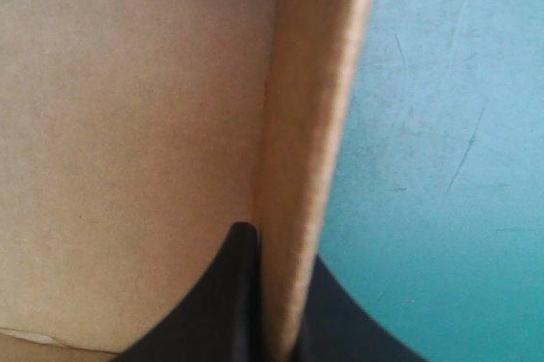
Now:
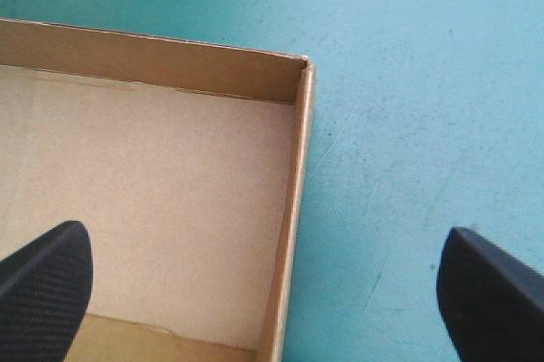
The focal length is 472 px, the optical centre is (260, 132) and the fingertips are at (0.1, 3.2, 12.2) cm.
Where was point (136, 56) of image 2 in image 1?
out of view
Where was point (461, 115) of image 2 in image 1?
out of view
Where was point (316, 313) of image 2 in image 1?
[376, 203]
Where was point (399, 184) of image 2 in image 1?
out of view
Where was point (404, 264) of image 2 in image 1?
[511, 118]
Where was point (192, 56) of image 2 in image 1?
out of view
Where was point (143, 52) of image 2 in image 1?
out of view
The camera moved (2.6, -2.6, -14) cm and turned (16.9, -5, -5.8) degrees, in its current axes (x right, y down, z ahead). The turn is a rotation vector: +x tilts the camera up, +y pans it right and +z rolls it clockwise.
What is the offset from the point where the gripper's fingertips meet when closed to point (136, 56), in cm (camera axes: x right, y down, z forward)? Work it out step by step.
Match in image 1: out of view, so can't triangulate
Depth by eye ≈ 30.4 cm
Right of the camera = (x - centre x) · depth / focal length = (136 - 260) · 30.4 / 472 = -8.0 cm
Down from the camera = (y - centre y) · depth / focal length = (56 - 132) · 30.4 / 472 = -4.9 cm
From the fingertips = (right, down, depth) - fingertips = (-8.0, -4.9, 30.4) - (0.1, 3.2, 12.2) = (-8.1, -8.1, 18.2) cm
Between the fingers? no
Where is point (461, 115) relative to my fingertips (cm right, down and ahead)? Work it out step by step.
Match in image 1: out of view, so can't triangulate
Depth by eye ≈ 34.4 cm
Right of the camera ≈ 14.5 cm
Down from the camera ≈ -1.3 cm
From the fingertips = (right, down, depth) - fingertips = (14.5, -1.3, 34.4) - (0.1, 3.2, 12.2) = (14.4, -4.5, 22.2) cm
Between the fingers? no
